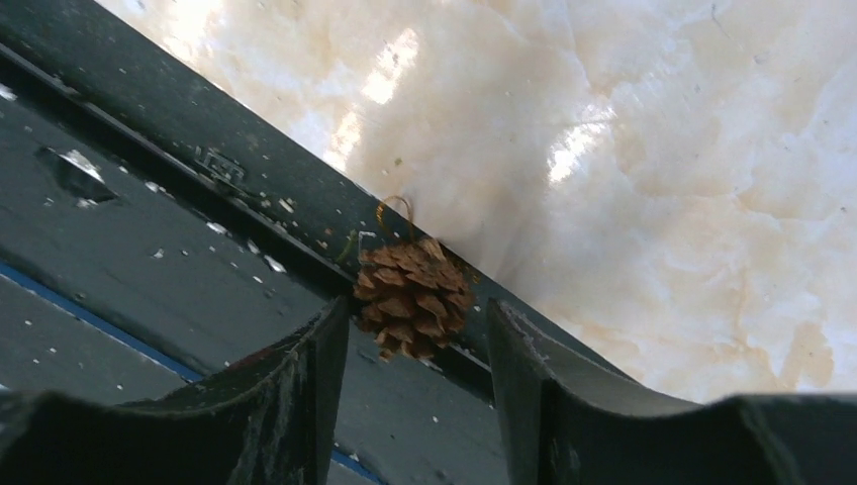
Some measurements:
The gap between the jaw tips and the pine cone at 411,285 is about 19 millimeters.
